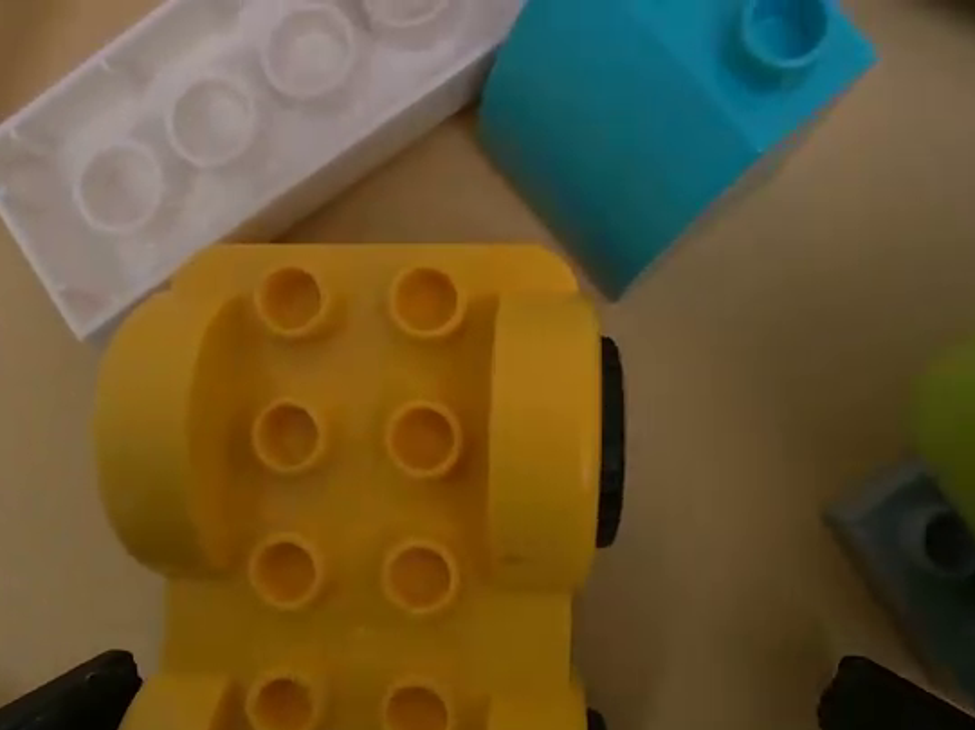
1. If the image were rotated 180 degrees, which side of the white block at (256,100) would the sloped blue block at (620,107) be on, right or left?
left
2. A tight bounding box around the sloped blue block at (620,107) must grow to also include the white block at (256,100). Which side edge has to be pushed outward, the left or right one?
left
